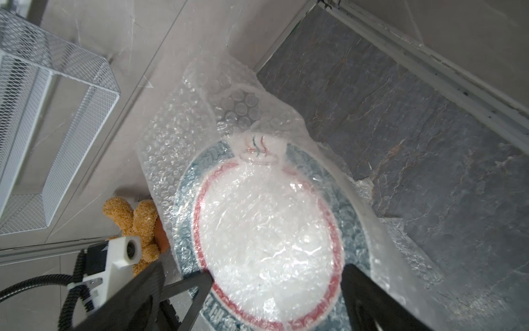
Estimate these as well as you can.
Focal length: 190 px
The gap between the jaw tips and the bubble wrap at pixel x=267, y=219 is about 0.078 m.
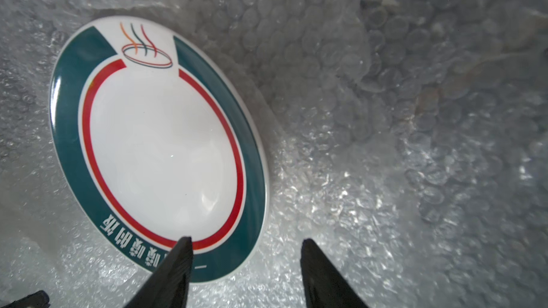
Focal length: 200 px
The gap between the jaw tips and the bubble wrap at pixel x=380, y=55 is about 0.107 m.
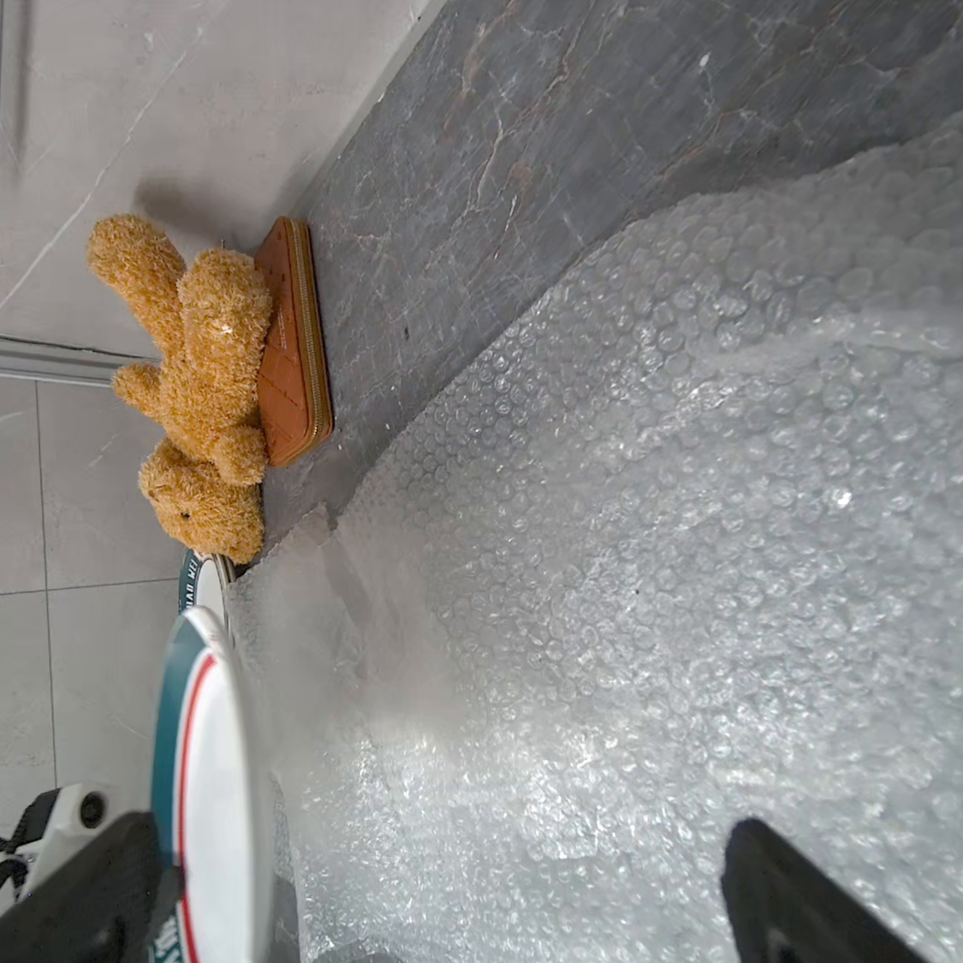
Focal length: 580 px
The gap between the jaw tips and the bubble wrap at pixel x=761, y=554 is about 0.184 m.
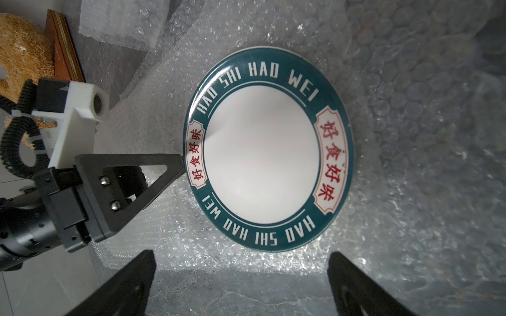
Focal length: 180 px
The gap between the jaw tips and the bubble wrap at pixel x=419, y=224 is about 0.125 m.
